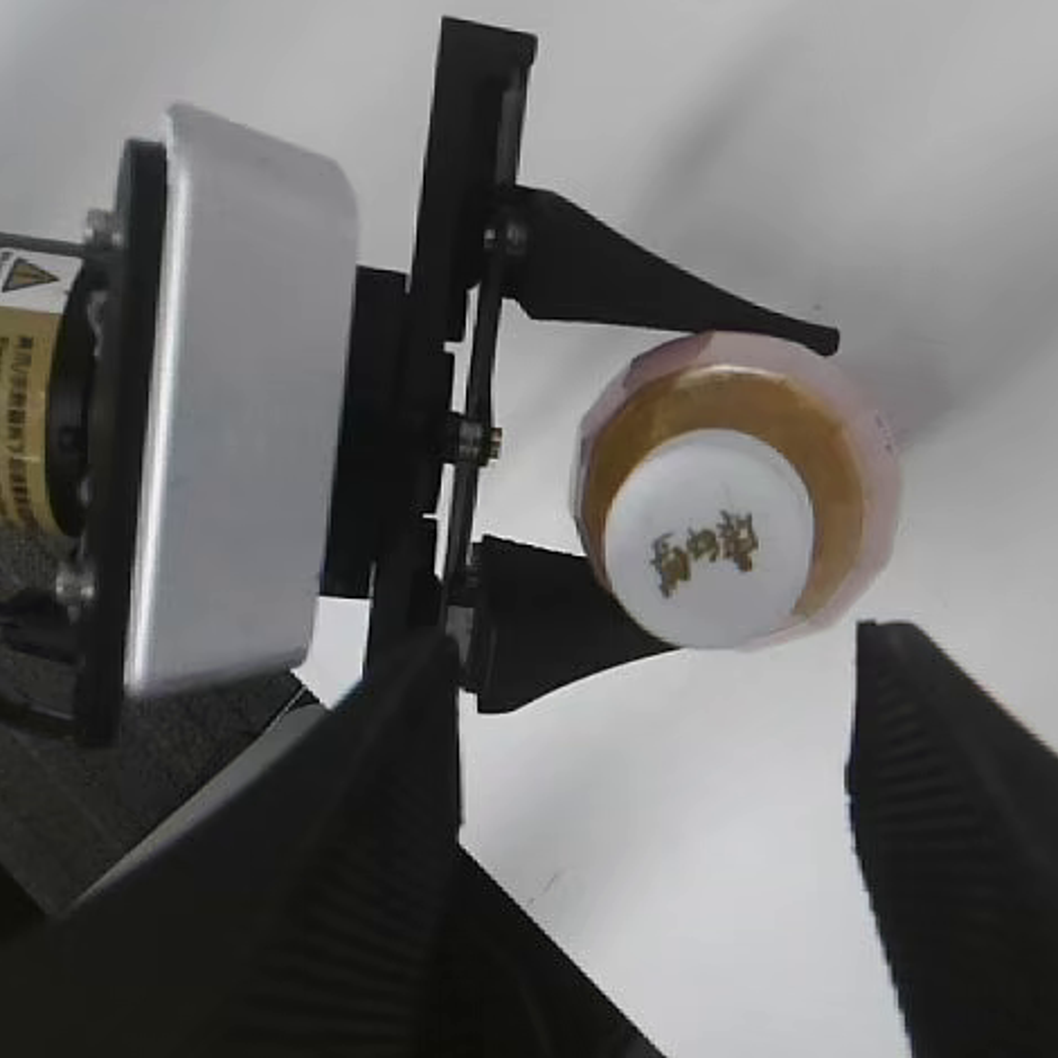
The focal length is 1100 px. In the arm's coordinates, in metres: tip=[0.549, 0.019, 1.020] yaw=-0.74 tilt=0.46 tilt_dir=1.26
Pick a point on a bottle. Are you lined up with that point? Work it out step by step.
Bottle: pixel (734, 473)
Spot straight below the gripper: (719, 635)
Gap right in the image ≈ 0.003 m
Gap up in the image ≈ 0.025 m
Image right, in the arm's axes = (cos(yaw), sin(yaw)) = (cos(-0.74), sin(-0.74)) = (0.738, -0.674)
Image up, in the arm's axes = (-sin(yaw), cos(yaw)) = (0.674, 0.738)
Move = gap right × image right + gap up × image up = 0.003 × (0.738, -0.674) + 0.025 × (0.674, 0.738) = (0.019, 0.016) m
Goal = tip + move = (0.549, 0.019) + (0.019, 0.016) = (0.568, 0.035) m
Distance to move = √(0.019² + 0.016²) = 0.025 m
Lined up (within 0.02 m)? 0.025 ≥ 0.02, so no
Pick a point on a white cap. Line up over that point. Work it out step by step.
White cap: pixel (710, 518)
Spot straight below the gripper: (719, 635)
Gap right in the image ≈ -0.001 m
Gap up in the image ≈ 0.018 m
Image right, in the arm's axes = (cos(yaw), sin(yaw)) = (cos(-0.74), sin(-0.74)) = (0.738, -0.674)
Image up, in the arm's axes = (-sin(yaw), cos(yaw)) = (0.674, 0.738)
Move = gap right × image right + gap up × image up = -0.001 × (0.738, -0.674) + 0.018 × (0.674, 0.738) = (0.011, 0.014) m
Goal = tip + move = (0.549, 0.019) + (0.011, 0.014) = (0.560, 0.033) m
Distance to move = √(0.011² + 0.014²) = 0.018 m
Lined up to begin with (within 0.02 m)? 0.018 < 0.02, so yes
